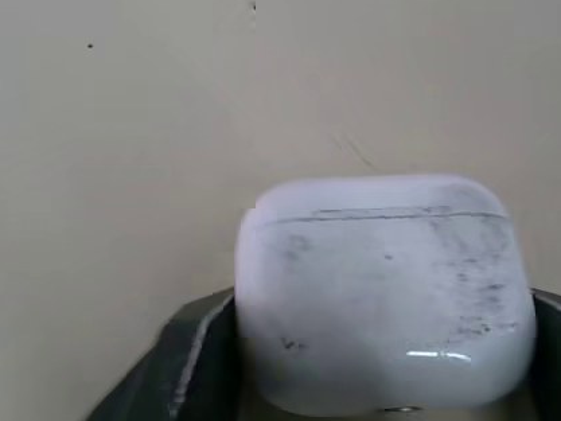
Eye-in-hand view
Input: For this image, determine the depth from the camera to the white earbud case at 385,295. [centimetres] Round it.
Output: 8cm
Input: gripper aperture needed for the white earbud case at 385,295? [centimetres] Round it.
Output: 5cm
